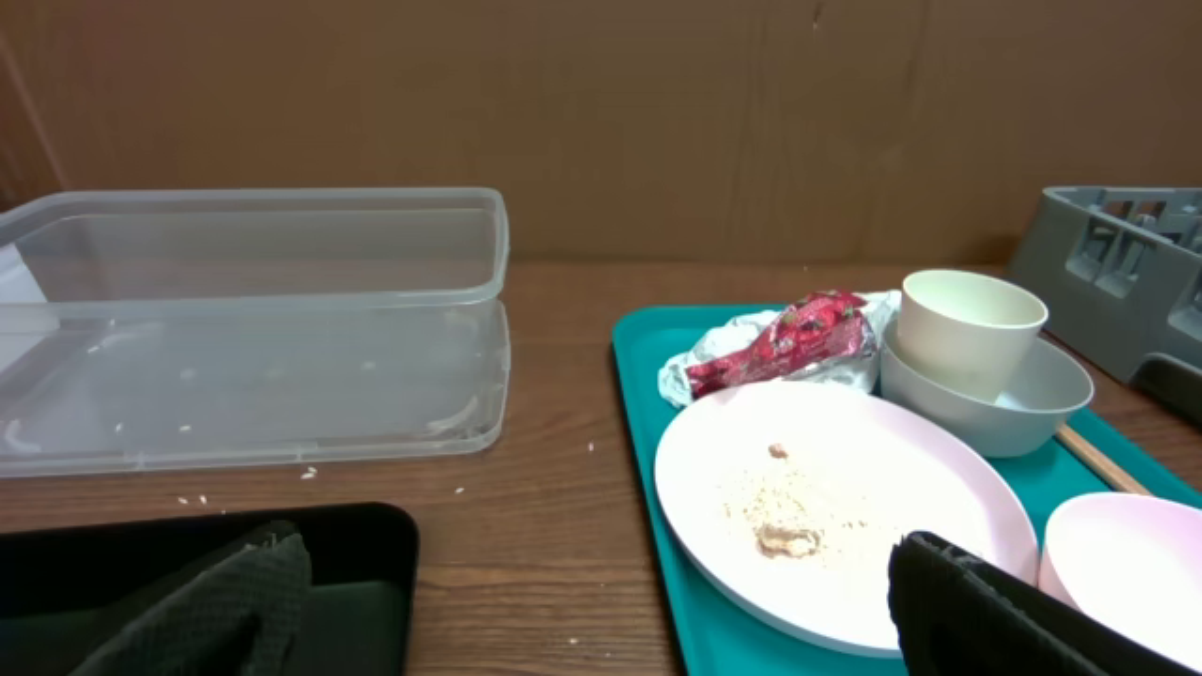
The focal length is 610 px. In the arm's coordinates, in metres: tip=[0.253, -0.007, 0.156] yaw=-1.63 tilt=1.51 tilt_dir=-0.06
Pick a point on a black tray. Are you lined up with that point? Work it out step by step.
Black tray: at (72, 569)
Going straight down, the gripper lands: below the image
Error right in the image ≈ -0.215 m
Error up in the image ≈ 0.105 m
Image right, in the arm's axes = (cos(yaw), sin(yaw)) = (cos(-1.63), sin(-1.63)) = (-0.059, -0.998)
Image up, in the arm's axes = (-sin(yaw), cos(yaw)) = (0.998, -0.059)
Move = error right × image right + error up × image up = -0.215 × (-0.059, -0.998) + 0.105 × (0.998, -0.059) = (0.117, 0.208) m
New position = tip + move = (0.253, -0.007) + (0.117, 0.208) = (0.370, 0.201) m
Distance to move = √(0.117² + 0.208²) = 0.239 m
Lined up (within 0.02 m)? 0.239 ≥ 0.02, so no
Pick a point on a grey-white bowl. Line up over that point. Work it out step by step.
Grey-white bowl: at (1007, 425)
Going straight down, the gripper lands: below the image
Error right in the image ≈ 0.242 m
Error up in the image ≈ 0.215 m
Image right, in the arm's axes = (cos(yaw), sin(yaw)) = (cos(-1.63), sin(-1.63)) = (-0.059, -0.998)
Image up, in the arm's axes = (-sin(yaw), cos(yaw)) = (0.998, -0.059)
Move = error right × image right + error up × image up = 0.242 × (-0.059, -0.998) + 0.215 × (0.998, -0.059) = (0.200, -0.254) m
New position = tip + move = (0.253, -0.007) + (0.200, -0.254) = (0.453, -0.261) m
Distance to move = √(0.200² + (-0.254)²) = 0.323 m
Lined up before moving (within 0.02 m)? 0.323 ≥ 0.02, so no
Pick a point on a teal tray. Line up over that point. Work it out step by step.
Teal tray: at (733, 645)
Going straight down, the gripper lands: below the image
Error right in the image ≈ 0.066 m
Error up in the image ≈ 0.097 m
Image right, in the arm's axes = (cos(yaw), sin(yaw)) = (cos(-1.63), sin(-1.63)) = (-0.059, -0.998)
Image up, in the arm's axes = (-sin(yaw), cos(yaw)) = (0.998, -0.059)
Move = error right × image right + error up × image up = 0.066 × (-0.059, -0.998) + 0.097 × (0.998, -0.059) = (0.093, -0.072) m
New position = tip + move = (0.253, -0.007) + (0.093, -0.072) = (0.346, -0.079) m
Distance to move = √(0.093² + (-0.072)²) = 0.118 m
Lined up before moving (within 0.02 m)? 0.118 ≥ 0.02, so no
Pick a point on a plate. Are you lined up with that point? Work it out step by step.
Plate: at (894, 476)
Going straight down, the gripper lands: below the image
Error right in the image ≈ 0.176 m
Error up in the image ≈ 0.199 m
Image right, in the arm's axes = (cos(yaw), sin(yaw)) = (cos(-1.63), sin(-1.63)) = (-0.059, -0.998)
Image up, in the arm's axes = (-sin(yaw), cos(yaw)) = (0.998, -0.059)
Move = error right × image right + error up × image up = 0.176 × (-0.059, -0.998) + 0.199 × (0.998, -0.059) = (0.188, -0.187) m
New position = tip + move = (0.253, -0.007) + (0.188, -0.187) = (0.441, -0.194) m
Distance to move = √(0.188² + (-0.187)²) = 0.265 m
Lined up (within 0.02 m)? 0.265 ≥ 0.02, so no
